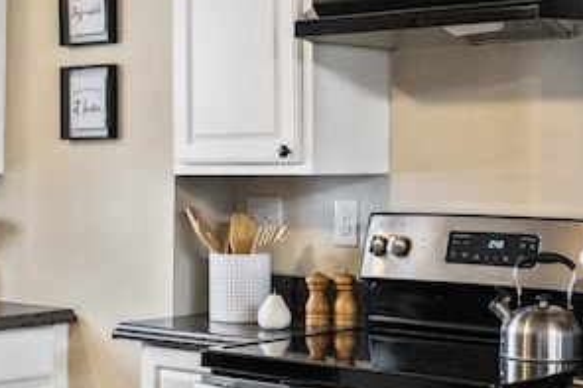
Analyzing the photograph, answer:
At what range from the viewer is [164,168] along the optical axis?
363cm

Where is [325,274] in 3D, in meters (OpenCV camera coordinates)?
(0.09, 0.22, 3.62)

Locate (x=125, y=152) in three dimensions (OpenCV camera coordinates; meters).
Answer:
(-0.46, -0.11, 3.73)

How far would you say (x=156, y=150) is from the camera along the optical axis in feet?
12.0

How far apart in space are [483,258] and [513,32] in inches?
21.5

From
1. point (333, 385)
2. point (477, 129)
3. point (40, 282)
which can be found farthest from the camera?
point (40, 282)

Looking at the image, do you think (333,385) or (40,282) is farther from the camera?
(40,282)

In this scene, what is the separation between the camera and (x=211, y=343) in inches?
128

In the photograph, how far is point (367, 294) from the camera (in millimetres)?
3472

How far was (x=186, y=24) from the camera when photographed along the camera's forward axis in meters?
3.48

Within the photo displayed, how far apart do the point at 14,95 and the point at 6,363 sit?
845 mm

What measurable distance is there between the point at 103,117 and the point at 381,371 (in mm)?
1399

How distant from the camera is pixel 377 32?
9.93 feet

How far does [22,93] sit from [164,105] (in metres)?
0.59

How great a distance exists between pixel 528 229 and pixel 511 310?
8.1 inches

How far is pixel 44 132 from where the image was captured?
3.94 meters

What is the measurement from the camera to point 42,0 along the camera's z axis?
3.95m

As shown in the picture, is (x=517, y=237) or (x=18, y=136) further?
(x=18, y=136)

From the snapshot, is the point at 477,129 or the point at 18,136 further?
the point at 18,136

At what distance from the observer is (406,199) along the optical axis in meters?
3.43

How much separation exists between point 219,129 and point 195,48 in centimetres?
22

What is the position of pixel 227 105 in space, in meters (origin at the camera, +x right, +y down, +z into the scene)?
(-0.16, -0.22, 3.41)

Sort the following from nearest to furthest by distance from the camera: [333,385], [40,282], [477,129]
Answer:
[333,385]
[477,129]
[40,282]
